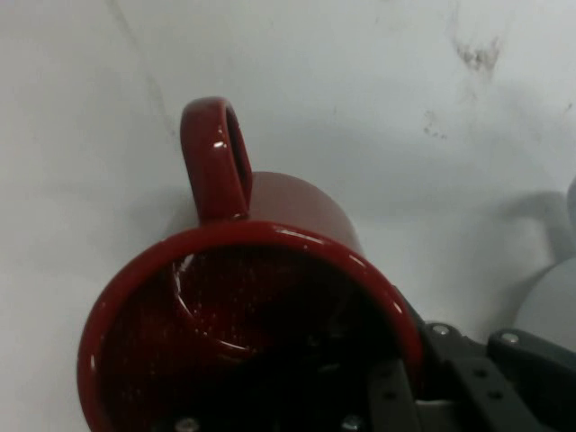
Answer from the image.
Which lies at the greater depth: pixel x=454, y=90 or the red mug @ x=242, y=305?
pixel x=454, y=90

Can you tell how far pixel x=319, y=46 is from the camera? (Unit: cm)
25.6 cm

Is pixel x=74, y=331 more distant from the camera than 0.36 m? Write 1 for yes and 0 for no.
0

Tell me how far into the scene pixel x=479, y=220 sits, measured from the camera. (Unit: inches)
10.0 in

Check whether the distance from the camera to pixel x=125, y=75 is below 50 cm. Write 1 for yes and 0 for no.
1

